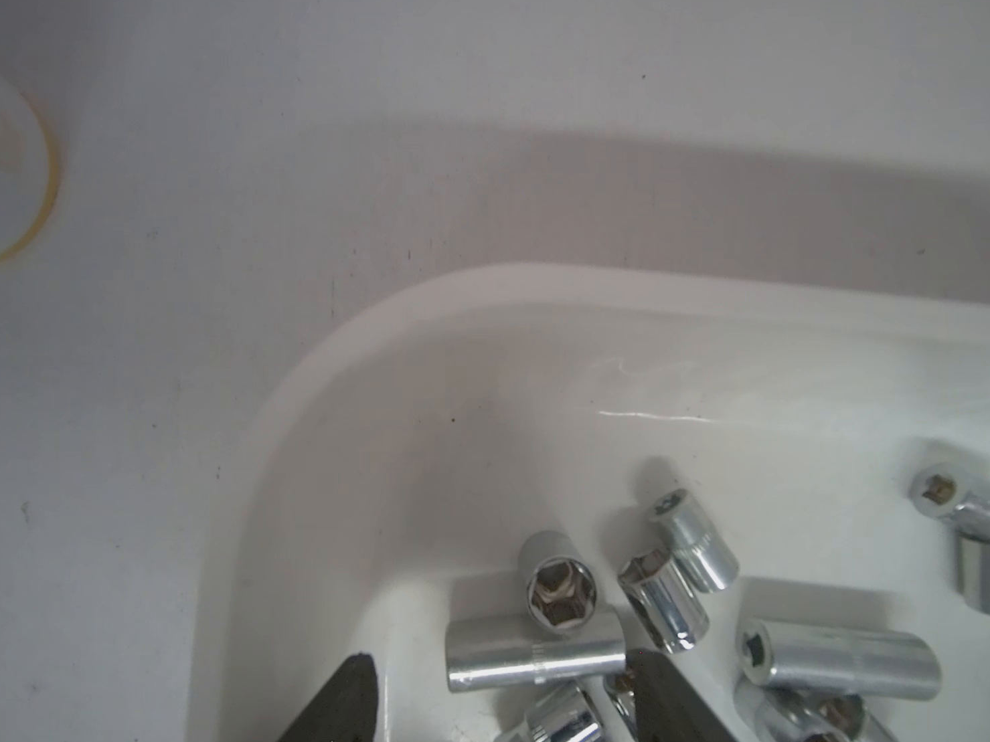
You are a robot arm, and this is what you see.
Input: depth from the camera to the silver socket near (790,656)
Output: Looks like 12.7 centimetres.
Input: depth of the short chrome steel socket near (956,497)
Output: Looks like 13.2 centimetres.
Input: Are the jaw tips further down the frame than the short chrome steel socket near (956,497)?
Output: Yes.
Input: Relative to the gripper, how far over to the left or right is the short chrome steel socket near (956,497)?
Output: 14.1 centimetres right, roughly.
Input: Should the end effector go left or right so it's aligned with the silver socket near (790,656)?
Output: For the silver socket near (790,656), it's right.
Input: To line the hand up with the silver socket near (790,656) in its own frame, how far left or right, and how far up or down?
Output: Move the gripper 8.9 centimetres right and 2.9 centimetres down.
